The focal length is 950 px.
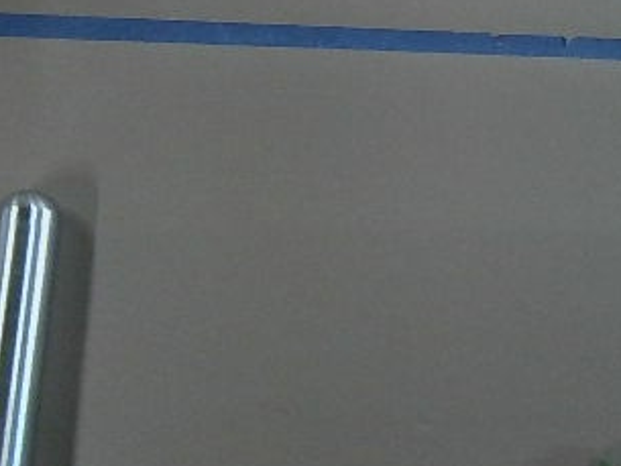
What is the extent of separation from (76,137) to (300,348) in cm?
12.4

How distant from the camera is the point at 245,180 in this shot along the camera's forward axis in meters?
0.392

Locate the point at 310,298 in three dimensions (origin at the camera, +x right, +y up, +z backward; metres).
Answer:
(0.000, -0.026, -0.389)

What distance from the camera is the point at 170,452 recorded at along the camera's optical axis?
1.258ft

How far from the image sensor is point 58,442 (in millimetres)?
383

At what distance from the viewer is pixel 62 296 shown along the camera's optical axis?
1.273ft

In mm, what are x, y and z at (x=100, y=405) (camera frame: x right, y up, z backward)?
(-81, -67, -385)

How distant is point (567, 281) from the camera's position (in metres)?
0.390

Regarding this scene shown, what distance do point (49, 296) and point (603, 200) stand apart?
22.7 cm

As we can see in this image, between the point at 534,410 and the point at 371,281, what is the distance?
85 millimetres

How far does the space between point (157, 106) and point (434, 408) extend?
0.167 meters

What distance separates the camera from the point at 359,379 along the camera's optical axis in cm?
38.7

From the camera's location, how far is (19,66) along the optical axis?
1.293 feet

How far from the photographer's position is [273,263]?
390 mm

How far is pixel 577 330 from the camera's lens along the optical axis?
38.9 cm

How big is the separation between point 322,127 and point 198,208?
60mm

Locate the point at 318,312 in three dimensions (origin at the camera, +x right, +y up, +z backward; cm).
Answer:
(0.4, -3.2, -38.8)

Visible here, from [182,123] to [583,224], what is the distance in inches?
6.79
